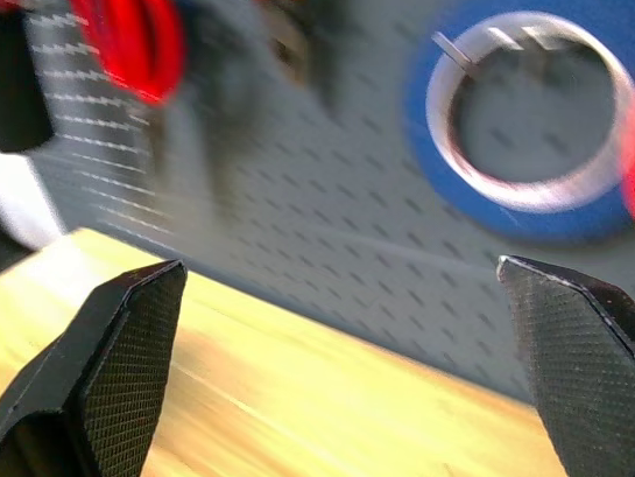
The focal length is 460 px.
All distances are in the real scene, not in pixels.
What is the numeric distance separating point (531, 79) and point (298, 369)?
266mm

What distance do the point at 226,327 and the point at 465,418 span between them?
22.0 cm

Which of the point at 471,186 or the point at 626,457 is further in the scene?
the point at 471,186

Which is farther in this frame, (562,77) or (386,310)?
(386,310)

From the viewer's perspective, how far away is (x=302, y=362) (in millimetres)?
375

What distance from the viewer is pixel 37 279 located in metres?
0.554

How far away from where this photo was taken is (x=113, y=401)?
65mm

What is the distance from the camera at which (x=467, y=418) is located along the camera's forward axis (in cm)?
30.9

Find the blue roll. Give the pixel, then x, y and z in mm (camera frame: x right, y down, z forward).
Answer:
[531,96], at (94, -62, 204)

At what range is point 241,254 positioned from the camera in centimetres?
44.7

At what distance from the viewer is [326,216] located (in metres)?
0.341

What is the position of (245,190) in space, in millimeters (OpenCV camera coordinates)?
(-60, -40, 381)

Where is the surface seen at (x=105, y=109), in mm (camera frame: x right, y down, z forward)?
(-204, -125, 432)

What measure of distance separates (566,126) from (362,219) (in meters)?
0.146

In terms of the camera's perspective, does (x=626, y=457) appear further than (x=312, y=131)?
No

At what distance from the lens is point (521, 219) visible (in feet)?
0.770

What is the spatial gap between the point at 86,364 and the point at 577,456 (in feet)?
0.259

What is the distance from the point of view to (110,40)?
0.966 feet
